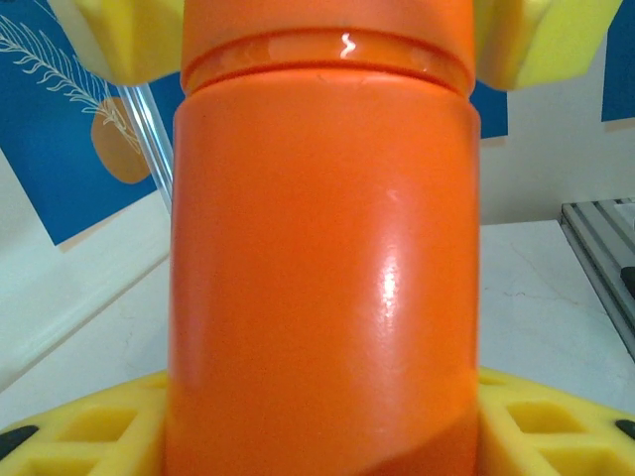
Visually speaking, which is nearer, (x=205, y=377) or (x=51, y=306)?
(x=205, y=377)

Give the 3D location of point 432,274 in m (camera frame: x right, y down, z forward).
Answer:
(0.016, 0.005, 0.056)

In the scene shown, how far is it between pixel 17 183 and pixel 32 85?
0.158 metres

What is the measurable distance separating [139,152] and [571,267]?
763 millimetres

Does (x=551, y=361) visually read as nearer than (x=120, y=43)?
No

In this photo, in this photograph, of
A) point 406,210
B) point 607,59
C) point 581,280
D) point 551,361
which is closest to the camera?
point 406,210

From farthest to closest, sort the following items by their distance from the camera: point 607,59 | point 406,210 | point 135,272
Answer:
point 135,272 → point 607,59 → point 406,210

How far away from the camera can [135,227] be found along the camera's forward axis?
751 mm

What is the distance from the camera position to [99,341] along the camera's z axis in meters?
0.559

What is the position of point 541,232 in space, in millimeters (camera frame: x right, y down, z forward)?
(323, -7, 561)

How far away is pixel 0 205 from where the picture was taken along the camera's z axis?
0.536m

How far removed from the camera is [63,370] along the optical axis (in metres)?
0.512

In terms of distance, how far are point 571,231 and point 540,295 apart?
180 millimetres

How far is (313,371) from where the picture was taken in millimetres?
52

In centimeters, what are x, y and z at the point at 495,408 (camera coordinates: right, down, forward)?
(2.9, 2.8, 6.4)

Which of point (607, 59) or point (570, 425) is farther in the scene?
point (607, 59)

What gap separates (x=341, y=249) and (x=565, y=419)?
0.156 ft

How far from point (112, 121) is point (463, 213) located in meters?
0.806

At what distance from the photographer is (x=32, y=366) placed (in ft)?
1.815

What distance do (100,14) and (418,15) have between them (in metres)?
0.053

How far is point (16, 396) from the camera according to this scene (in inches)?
19.08

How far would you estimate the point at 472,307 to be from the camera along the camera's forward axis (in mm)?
62

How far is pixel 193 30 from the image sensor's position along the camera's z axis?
60 mm
